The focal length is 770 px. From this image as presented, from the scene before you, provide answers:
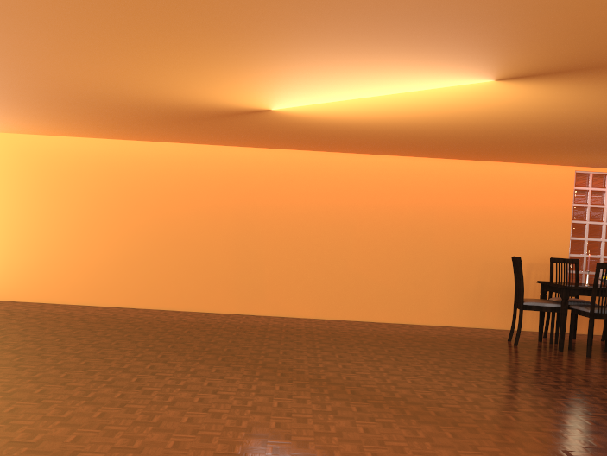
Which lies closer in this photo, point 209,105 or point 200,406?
point 200,406

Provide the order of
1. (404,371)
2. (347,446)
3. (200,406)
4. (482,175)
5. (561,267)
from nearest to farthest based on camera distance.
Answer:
(347,446)
(200,406)
(404,371)
(561,267)
(482,175)

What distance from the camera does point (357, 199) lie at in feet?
26.4

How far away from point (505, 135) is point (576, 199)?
9.22 feet

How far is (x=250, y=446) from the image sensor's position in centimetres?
323

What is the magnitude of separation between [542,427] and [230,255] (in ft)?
15.3

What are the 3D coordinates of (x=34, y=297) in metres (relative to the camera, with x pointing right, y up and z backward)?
(-2.83, -0.73, -8.02)

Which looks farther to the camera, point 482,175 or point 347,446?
point 482,175

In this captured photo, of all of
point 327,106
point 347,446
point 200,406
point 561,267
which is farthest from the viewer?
point 561,267

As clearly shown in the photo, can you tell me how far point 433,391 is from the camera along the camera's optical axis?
4.61 m

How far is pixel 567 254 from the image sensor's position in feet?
26.5

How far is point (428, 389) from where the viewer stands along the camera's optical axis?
15.3 feet

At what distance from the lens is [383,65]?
3578 millimetres

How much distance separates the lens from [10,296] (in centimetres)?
802

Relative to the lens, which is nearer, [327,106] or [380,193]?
[327,106]

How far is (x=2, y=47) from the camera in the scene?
145 inches

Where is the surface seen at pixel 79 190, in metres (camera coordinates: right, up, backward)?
(-2.35, 0.39, -8.03)

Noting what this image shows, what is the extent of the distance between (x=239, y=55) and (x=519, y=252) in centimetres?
530

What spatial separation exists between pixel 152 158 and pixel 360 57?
4.95m

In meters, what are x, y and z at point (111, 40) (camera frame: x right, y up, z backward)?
(-0.84, 0.82, -3.39)

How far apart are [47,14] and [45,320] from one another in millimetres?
4228

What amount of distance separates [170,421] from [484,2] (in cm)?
228

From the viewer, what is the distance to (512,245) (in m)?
8.08
